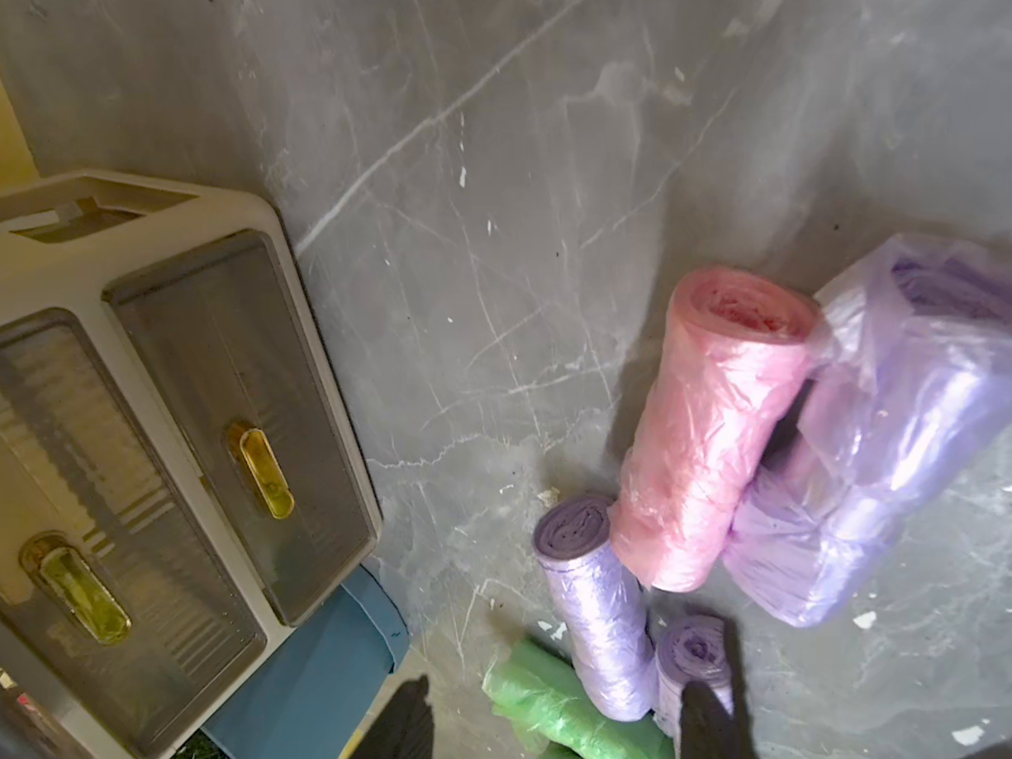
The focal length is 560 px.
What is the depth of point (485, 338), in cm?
22.3
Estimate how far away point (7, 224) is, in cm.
25.9
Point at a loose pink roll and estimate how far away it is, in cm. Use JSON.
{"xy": [710, 428], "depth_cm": 14.7}
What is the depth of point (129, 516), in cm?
22.1
